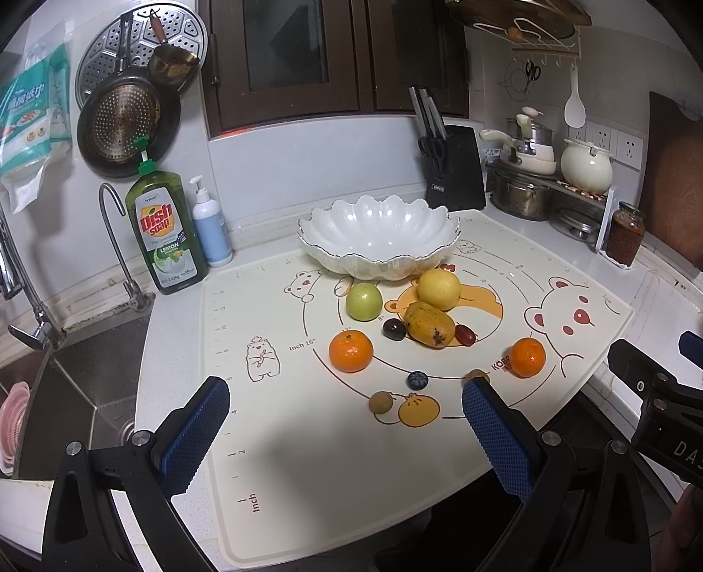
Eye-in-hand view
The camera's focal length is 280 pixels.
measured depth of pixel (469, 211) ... 68.1 centimeters.
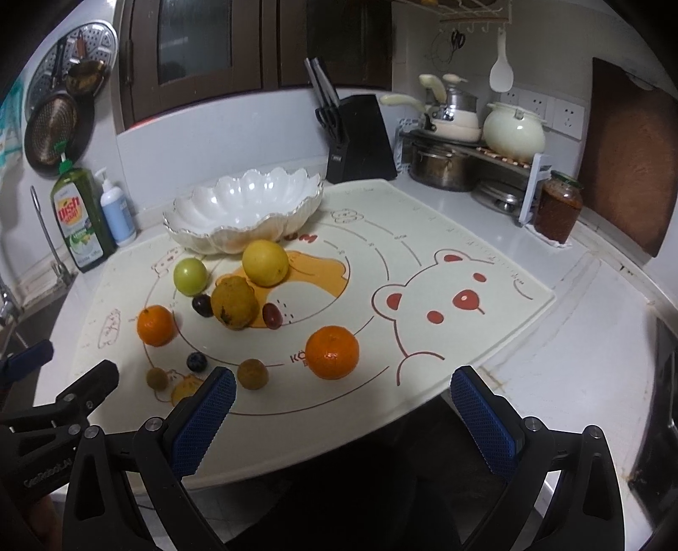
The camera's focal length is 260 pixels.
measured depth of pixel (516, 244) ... 40.6 centimeters.
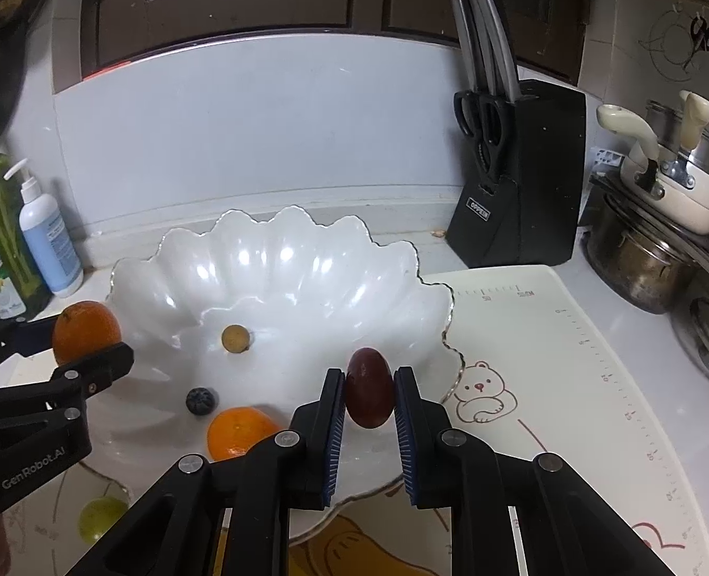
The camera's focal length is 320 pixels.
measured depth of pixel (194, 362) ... 23.7 centimeters.
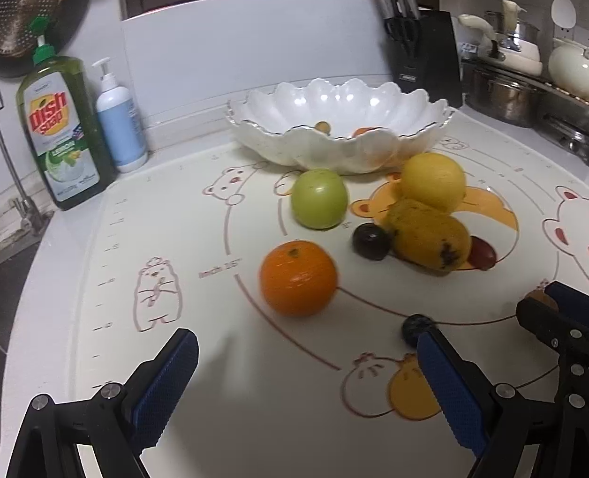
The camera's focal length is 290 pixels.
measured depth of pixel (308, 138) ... 23.7 centimeters.
